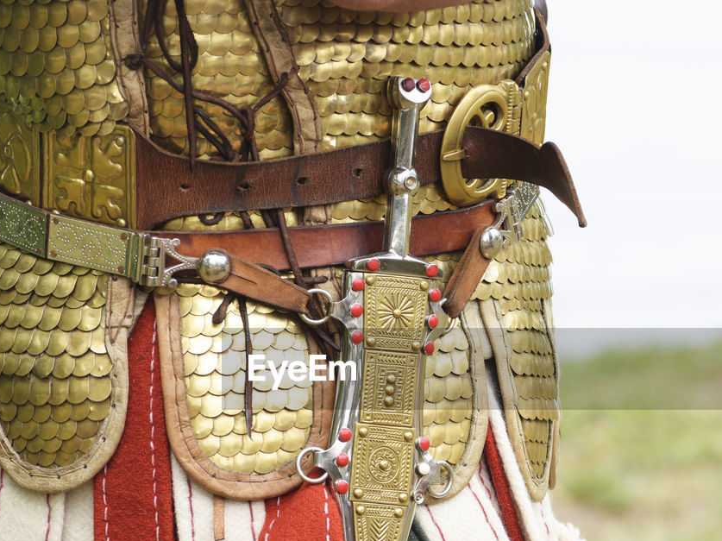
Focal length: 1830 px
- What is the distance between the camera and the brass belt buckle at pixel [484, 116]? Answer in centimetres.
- 113.7 cm
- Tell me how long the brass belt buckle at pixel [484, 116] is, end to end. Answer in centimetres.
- 8.3 cm
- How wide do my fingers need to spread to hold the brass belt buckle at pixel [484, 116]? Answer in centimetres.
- 4.5 cm
